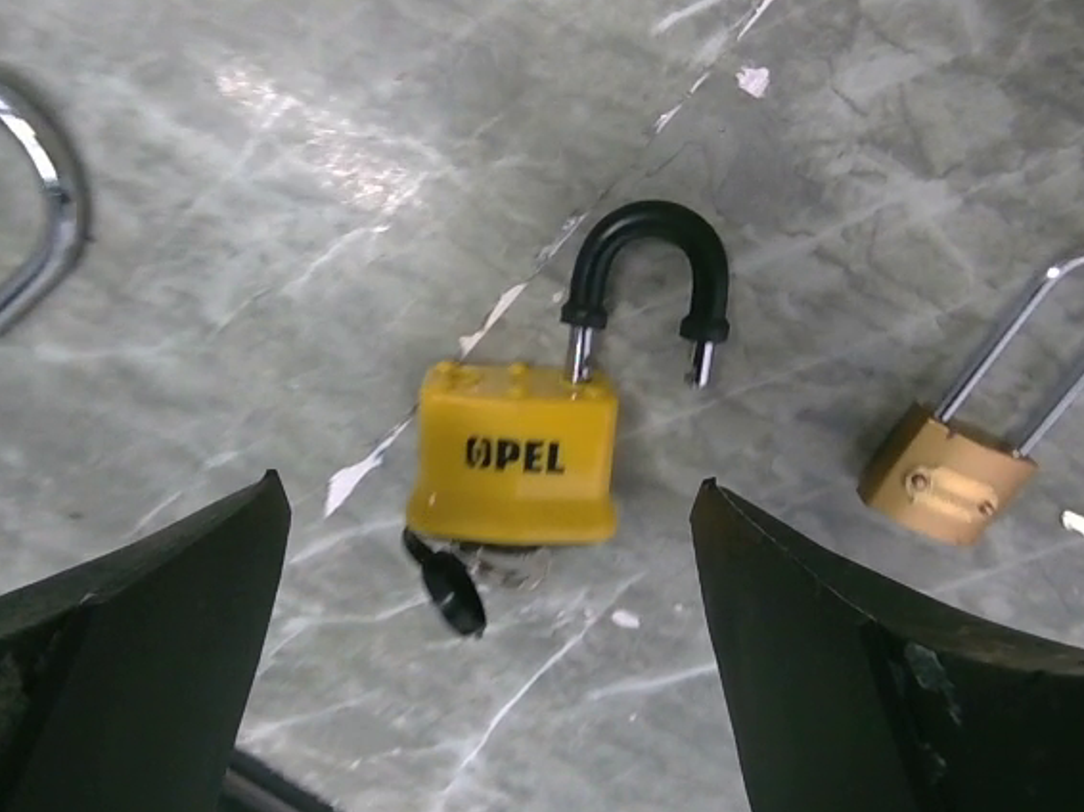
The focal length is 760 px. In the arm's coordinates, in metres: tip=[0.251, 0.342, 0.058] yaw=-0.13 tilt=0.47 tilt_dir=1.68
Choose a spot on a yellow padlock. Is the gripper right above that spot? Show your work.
Yellow padlock: pixel (518, 437)
Spot straight below the gripper: (498, 455)
Gap right in the image ≈ 0.004 m
Gap up in the image ≈ 0.005 m
Image right, in the arm's axes = (cos(yaw), sin(yaw)) = (cos(-0.13), sin(-0.13)) = (0.992, -0.130)
Image up, in the arm's axes = (-sin(yaw), cos(yaw)) = (0.130, 0.992)
Move = gap right × image right + gap up × image up = 0.004 × (0.992, -0.130) + 0.005 × (0.130, 0.992) = (0.005, 0.004) m
Target = tip + move = (0.251, 0.342) + (0.005, 0.004) = (0.256, 0.346) m
Distance to move = √(0.005² + 0.004²) = 0.006 m
Lined up (within 0.02 m)? 0.006 < 0.02, so yes
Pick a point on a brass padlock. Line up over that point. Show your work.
Brass padlock: pixel (943, 475)
Spot straight below the gripper: (498, 455)
Gap right in the image ≈ 0.101 m
Gap up in the image ≈ -0.008 m
Image right, in the arm's axes = (cos(yaw), sin(yaw)) = (cos(-0.13), sin(-0.13)) = (0.992, -0.130)
Image up, in the arm's axes = (-sin(yaw), cos(yaw)) = (0.130, 0.992)
Move = gap right × image right + gap up × image up = 0.101 × (0.992, -0.130) + (-0.008) × (0.130, 0.992) = (0.099, -0.021) m
Target = tip + move = (0.251, 0.342) + (0.099, -0.021) = (0.350, 0.321) m
Distance to move = √(0.099² + (-0.021)²) = 0.101 m
Lined up already (within 0.02 m)? 0.101 ≥ 0.02, so no
